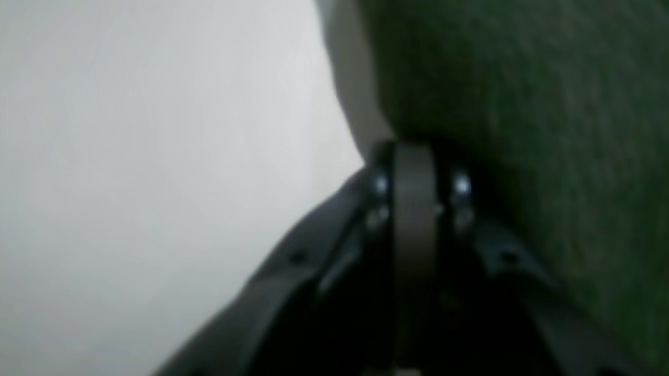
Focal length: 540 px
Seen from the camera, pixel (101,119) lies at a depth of 12.1 cm.
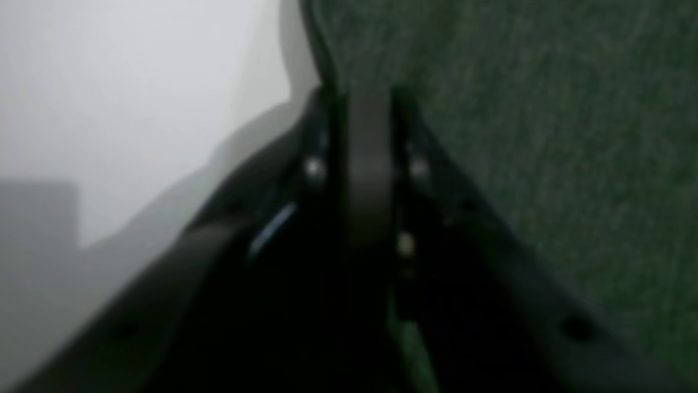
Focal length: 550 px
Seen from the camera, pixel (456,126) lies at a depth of 11.6 cm.
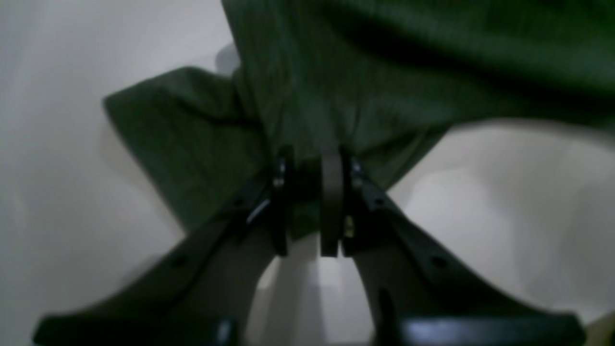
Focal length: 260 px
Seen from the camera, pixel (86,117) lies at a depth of 11.4 cm.
